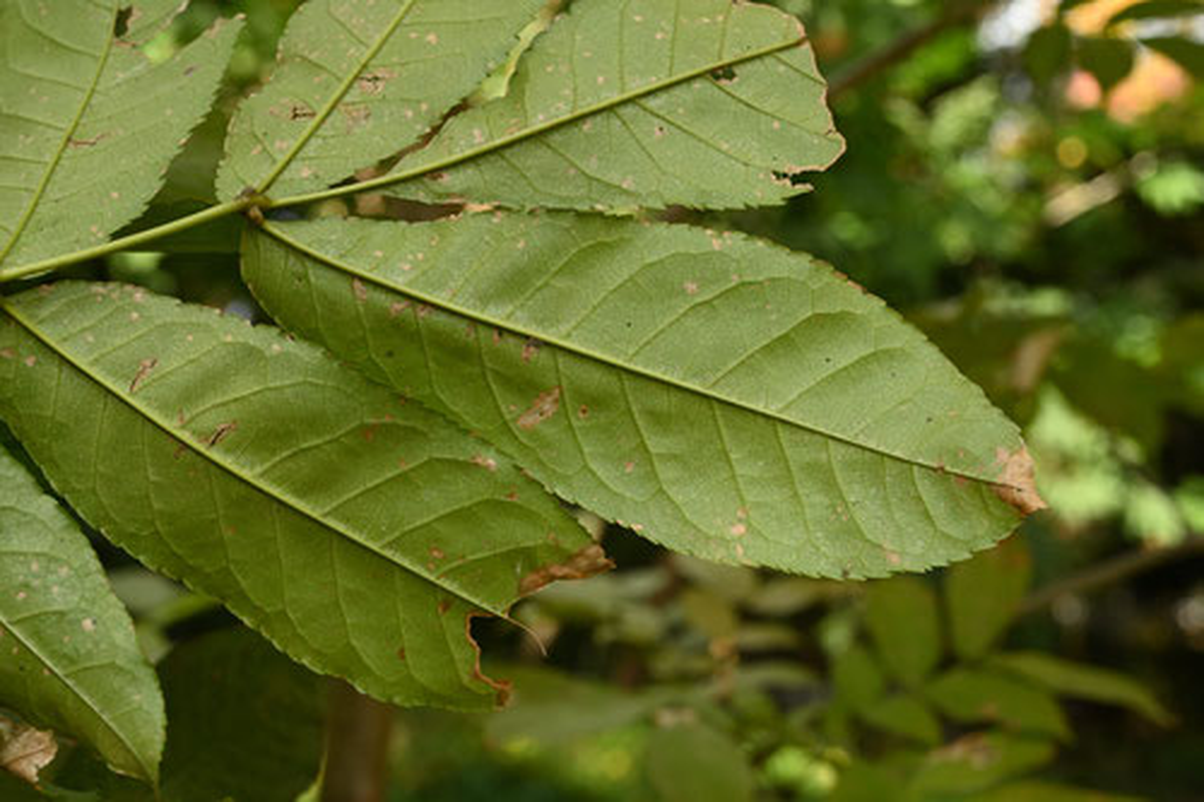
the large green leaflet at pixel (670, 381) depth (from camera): 25 centimetres.
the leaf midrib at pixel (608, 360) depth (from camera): 25 centimetres.
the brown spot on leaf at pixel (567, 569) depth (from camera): 25 centimetres.
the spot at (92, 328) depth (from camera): 25 centimetres.
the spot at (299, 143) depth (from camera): 26 centimetres.
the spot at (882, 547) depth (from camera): 24 centimetres.
